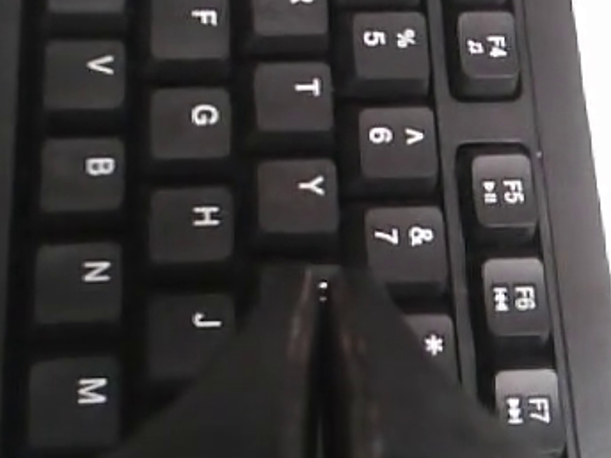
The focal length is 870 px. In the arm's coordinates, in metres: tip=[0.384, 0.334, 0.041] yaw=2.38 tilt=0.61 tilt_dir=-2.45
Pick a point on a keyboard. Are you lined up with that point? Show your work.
Keyboard: pixel (199, 13)
Going straight down, the gripper lands at: (302, 369)
Error right in the picture ≈ -0.020 m
Error up in the picture ≈ 0.065 m
Picture right, in the arm's axes = (cos(yaw), sin(yaw)) = (cos(2.38), sin(2.38)) = (-0.724, 0.690)
Picture up, in the arm's axes = (-sin(yaw), cos(yaw)) = (-0.690, -0.724)
Move = error right × picture right + error up × picture up = -0.020 × (-0.724, 0.690) + 0.065 × (-0.690, -0.724) = (-0.030, -0.061) m
New position = tip + move = (0.384, 0.334) + (-0.030, -0.061) = (0.354, 0.273) m
Distance to move = √((-0.030)² + (-0.061)²) = 0.068 m
Lined up (within 0.02 m)? 0.068 ≥ 0.02, so no
